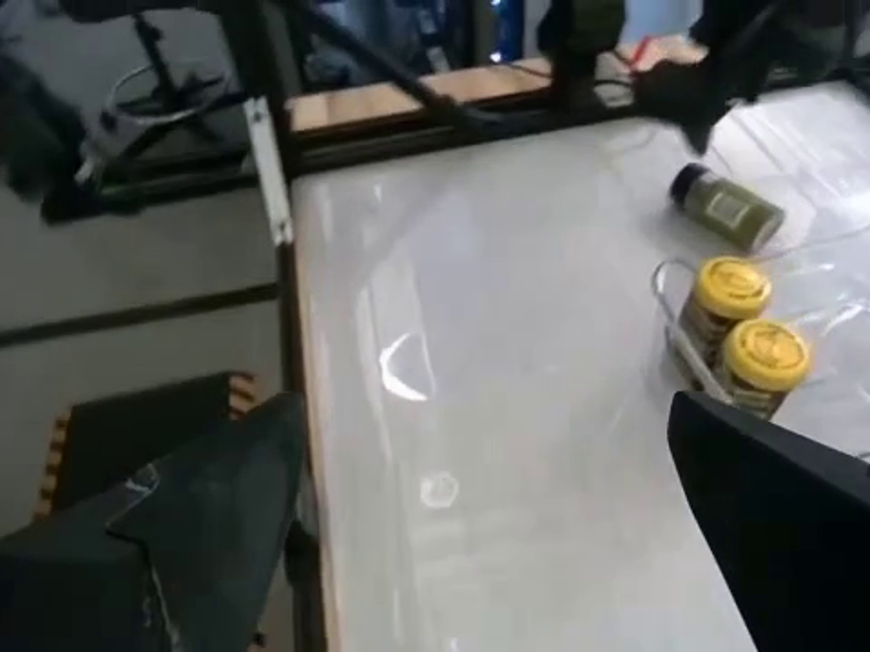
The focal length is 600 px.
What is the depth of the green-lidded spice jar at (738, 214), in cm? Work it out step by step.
Physical span ≈ 11.1 cm
Edges: (676, 176), (773, 236)
Span in the image = √((773 - 676)² + (236 - 176)²) = 114 px
Distance from the camera = focal length × physical span / span in the image = 600 × 11.1 / 114 = 58.4 cm
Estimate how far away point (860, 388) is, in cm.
47.5
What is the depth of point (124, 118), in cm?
221.6
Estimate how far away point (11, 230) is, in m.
2.024
